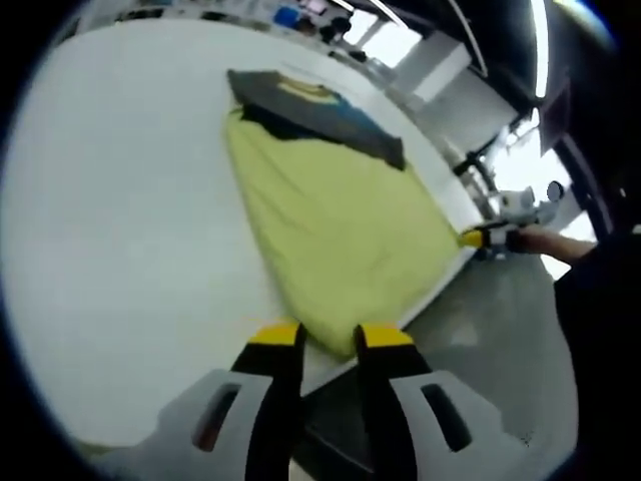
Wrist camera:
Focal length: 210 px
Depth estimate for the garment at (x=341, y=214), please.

~19.7 centimetres

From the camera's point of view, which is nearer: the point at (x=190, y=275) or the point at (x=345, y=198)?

The point at (x=190, y=275)

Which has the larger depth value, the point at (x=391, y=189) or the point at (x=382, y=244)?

The point at (x=391, y=189)

